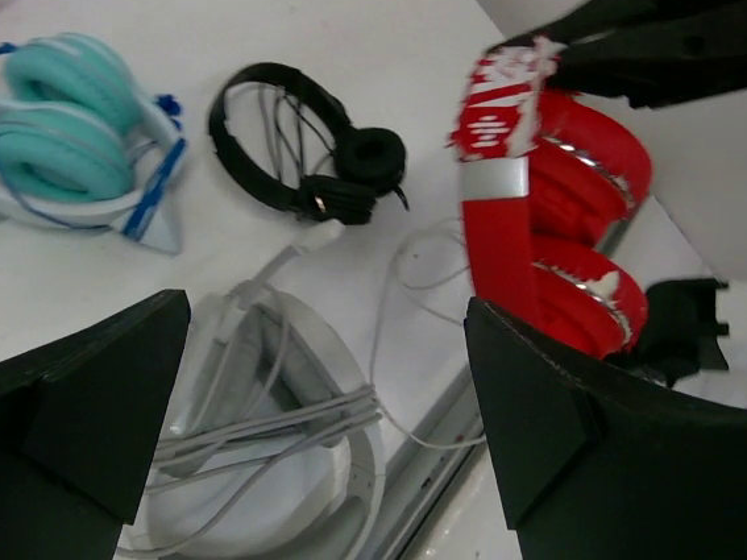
How far sideways must you move the gripper to be aligned with the red headphones at (555, 218) (mm)? A rough figure will do.
100 mm right
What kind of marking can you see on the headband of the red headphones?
It has white markings printed on the red.
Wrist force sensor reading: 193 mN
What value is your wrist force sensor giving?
193 mN
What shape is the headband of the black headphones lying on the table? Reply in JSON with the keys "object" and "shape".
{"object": "black headphones' headband", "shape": "curved arc"}
How far forward, along the gripper's axis, is the red headphones at (555, 218) from the tips of the jaws (mm)? A rough figure will do.
77 mm
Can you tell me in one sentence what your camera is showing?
Several pairs of headphones in different colours are on or above a white surface, with loose cables nearby and dark gripper jaws at the edges of the view.
